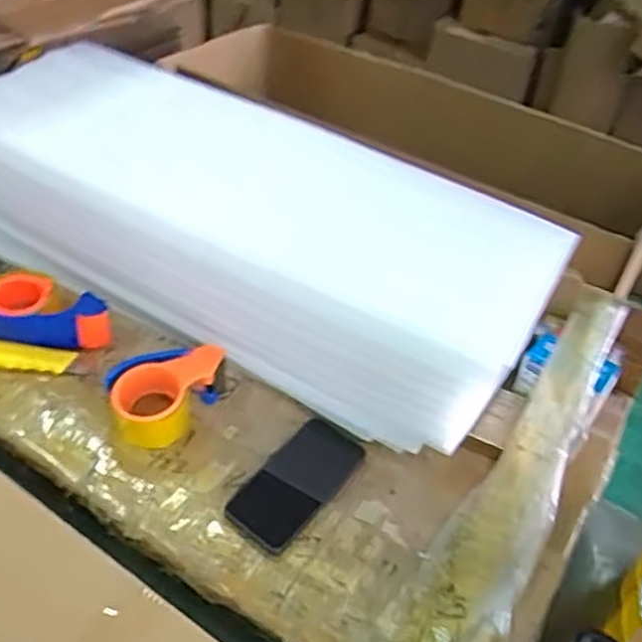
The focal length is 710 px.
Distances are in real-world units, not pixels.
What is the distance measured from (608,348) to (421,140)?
0.636m

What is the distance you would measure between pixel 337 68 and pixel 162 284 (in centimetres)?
65.5

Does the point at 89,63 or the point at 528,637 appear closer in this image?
the point at 528,637

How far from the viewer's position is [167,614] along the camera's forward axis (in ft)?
2.227

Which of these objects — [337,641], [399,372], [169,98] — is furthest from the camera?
[169,98]

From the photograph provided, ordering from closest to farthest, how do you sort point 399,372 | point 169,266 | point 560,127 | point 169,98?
point 399,372 < point 169,266 < point 169,98 < point 560,127

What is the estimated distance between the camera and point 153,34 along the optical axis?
1.470 m

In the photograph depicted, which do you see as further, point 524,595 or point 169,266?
point 169,266

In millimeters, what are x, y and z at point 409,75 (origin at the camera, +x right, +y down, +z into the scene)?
(150, -417, 1207)

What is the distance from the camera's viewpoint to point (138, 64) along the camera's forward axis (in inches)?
40.04

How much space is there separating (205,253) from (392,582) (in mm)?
386

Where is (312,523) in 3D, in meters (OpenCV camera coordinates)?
(-0.009, 0.212, 0.752)

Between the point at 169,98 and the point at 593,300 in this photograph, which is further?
the point at 169,98

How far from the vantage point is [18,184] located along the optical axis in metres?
0.875

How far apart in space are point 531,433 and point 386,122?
742 millimetres

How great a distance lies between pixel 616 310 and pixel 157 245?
0.530 m

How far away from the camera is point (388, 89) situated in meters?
1.269

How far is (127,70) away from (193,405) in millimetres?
500

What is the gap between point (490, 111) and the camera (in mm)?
1181

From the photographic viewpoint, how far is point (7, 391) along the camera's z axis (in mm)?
825

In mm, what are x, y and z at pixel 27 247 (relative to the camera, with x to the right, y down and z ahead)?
(-390, -97, 940)

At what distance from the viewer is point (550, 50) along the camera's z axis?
212.2 cm

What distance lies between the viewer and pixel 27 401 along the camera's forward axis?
2.669 ft
